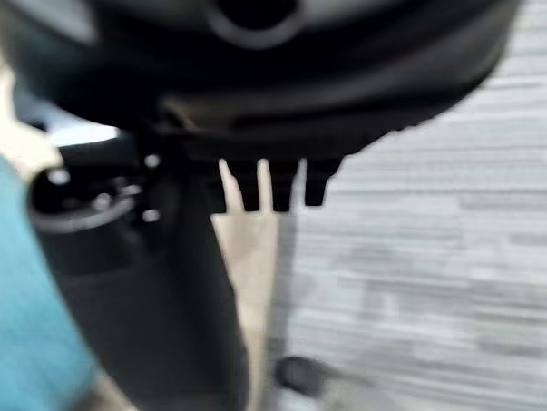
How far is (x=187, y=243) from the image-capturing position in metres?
0.062

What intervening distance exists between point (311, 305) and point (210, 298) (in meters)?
0.598

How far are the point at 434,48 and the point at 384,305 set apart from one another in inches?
24.09

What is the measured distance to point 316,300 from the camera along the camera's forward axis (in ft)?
2.035

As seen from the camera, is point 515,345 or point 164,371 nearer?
point 164,371

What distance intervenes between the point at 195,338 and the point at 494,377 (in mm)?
647

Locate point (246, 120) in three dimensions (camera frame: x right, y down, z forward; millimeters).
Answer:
(-5, -17, 55)

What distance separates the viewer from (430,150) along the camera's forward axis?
2.148ft

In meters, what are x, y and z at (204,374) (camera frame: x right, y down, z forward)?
(-0.019, 0.047, 0.075)

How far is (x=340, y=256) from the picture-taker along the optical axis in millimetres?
637

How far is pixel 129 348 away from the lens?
64mm

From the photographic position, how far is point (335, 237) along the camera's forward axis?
0.658 metres

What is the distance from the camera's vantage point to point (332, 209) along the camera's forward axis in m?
0.688

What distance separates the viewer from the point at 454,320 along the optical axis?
52.3cm

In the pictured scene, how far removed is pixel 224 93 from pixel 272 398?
571 mm

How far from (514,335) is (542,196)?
0.937ft

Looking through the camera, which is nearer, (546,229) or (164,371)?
(164,371)

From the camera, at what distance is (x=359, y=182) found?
0.686 metres

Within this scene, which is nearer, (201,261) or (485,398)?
(201,261)

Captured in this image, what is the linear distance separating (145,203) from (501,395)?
26.87 inches

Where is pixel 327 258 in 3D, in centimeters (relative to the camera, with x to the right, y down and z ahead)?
(13.0, 12.6, 64.8)
